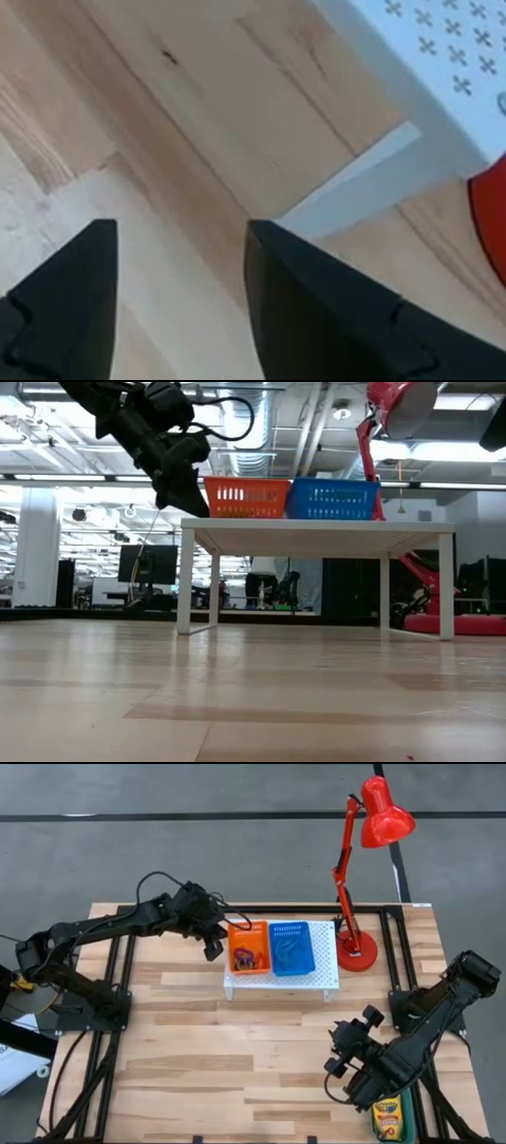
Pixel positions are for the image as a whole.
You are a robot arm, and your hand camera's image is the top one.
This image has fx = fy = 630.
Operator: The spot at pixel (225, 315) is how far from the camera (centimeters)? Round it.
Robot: 30 cm.
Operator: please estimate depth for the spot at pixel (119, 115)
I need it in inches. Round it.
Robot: 12 in.
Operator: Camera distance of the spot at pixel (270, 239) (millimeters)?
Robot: 99 mm.
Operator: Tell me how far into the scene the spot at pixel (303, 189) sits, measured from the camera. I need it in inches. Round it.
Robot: 14 in.
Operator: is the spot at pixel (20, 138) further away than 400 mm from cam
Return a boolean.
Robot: False
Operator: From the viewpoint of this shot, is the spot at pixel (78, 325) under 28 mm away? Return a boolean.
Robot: False
